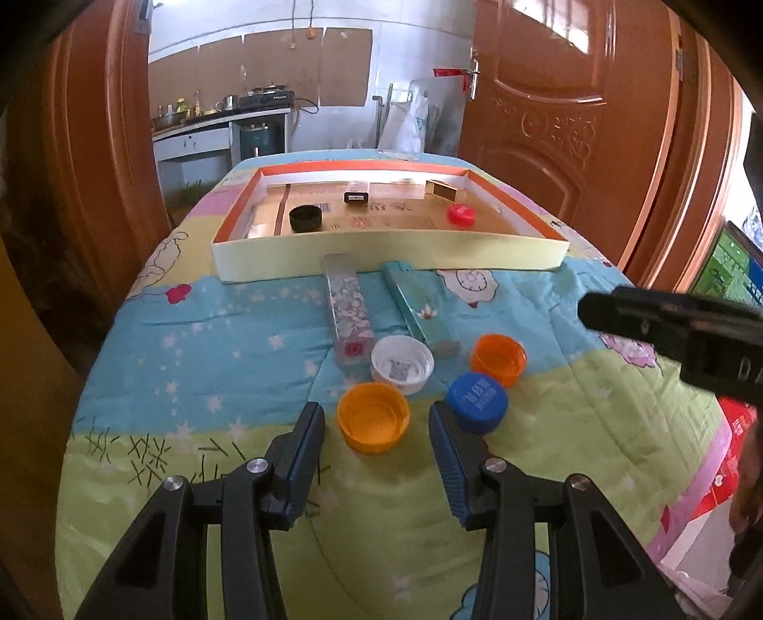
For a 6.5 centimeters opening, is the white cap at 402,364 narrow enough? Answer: Yes.
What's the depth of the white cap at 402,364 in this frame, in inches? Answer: 5.5 inches.
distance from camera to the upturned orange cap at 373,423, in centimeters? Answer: 11.9 centimeters.
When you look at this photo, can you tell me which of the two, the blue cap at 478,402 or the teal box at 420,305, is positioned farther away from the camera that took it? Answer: The teal box.
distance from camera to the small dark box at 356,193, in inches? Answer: 10.6 inches.
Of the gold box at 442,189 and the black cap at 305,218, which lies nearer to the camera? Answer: The black cap.
